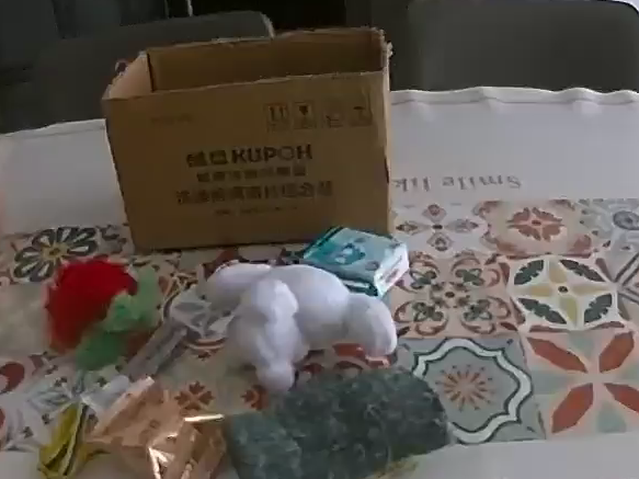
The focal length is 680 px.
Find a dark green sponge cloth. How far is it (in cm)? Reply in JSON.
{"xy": [334, 430], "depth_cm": 39.6}
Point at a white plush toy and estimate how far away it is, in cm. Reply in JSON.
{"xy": [286, 311], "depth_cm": 43.7}
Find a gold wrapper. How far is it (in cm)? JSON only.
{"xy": [146, 430], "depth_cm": 38.7}
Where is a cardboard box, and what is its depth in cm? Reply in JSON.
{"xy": [237, 143], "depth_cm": 52.5}
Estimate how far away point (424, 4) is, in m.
0.875
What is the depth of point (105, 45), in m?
0.852
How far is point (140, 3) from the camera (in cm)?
162.2
